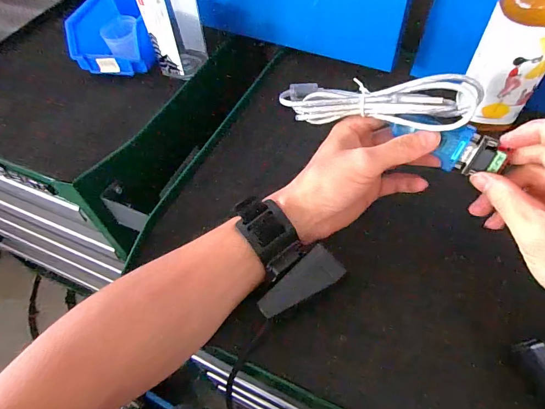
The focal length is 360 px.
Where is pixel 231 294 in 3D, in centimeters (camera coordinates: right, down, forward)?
(-3.1, 6.7, 26.5)

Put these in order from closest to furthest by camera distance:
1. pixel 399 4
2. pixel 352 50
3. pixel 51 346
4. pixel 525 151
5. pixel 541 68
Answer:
1. pixel 51 346
2. pixel 525 151
3. pixel 541 68
4. pixel 399 4
5. pixel 352 50

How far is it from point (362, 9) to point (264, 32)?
135 mm

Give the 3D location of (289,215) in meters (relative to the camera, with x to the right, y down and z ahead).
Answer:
(0.013, 0.009, 0.271)

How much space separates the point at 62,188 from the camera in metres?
0.424

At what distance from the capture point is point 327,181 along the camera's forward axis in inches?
10.52

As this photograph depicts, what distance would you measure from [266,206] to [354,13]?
0.299 metres

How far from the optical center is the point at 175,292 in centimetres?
25.1

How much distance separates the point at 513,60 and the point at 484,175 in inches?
6.25

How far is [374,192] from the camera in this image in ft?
1.062

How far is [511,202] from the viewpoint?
24.6 cm

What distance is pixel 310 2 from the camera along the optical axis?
1.444ft

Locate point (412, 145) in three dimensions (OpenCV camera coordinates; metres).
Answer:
(0.106, -0.044, 0.269)

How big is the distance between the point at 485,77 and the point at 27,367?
0.464m

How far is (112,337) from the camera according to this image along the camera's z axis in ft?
0.770

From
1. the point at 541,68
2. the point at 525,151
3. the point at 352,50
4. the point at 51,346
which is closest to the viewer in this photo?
the point at 51,346

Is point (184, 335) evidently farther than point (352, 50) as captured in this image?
No

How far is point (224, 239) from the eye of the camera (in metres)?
0.265

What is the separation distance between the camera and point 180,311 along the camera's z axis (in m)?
0.253

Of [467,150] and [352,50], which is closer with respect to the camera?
[467,150]

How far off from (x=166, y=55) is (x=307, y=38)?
0.187 m

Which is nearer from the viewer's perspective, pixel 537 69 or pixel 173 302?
pixel 173 302

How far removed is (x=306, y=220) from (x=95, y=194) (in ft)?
0.850
